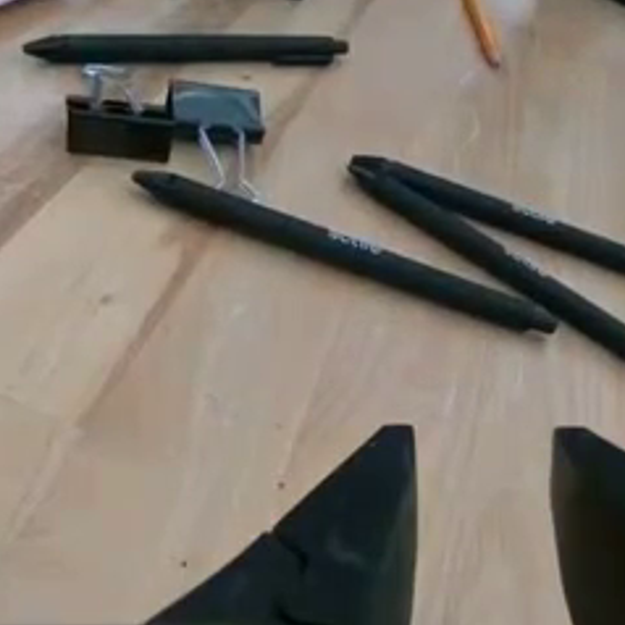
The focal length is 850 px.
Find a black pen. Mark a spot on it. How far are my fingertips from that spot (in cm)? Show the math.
Where the fingertips would meet: at (483, 460), depth ≈ 10.9 cm
Black pen: at (190, 195), depth ≈ 26.6 cm
Forward = object depth - fingertip depth = 26.6 - 10.9 = 15.7 cm
Right of the fingertips ≈ -7.7 cm
Down from the fingertips ≈ -5.6 cm
Distance = √(forward² + right² + down²) = √(15.7² + (-7.7)² + (-5.6)²) = 18.4 cm
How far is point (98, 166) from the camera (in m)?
0.27
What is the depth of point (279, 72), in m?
0.36
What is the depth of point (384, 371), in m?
0.25
